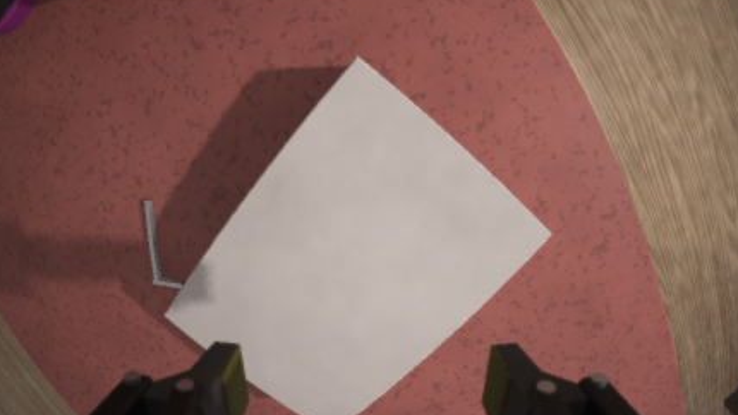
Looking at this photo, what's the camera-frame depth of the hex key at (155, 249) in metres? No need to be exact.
About 0.24 m.
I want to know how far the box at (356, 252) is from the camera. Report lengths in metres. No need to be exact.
About 0.19 m.
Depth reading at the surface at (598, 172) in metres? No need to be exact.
About 0.22 m.
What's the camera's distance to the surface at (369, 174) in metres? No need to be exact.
About 0.18 m.
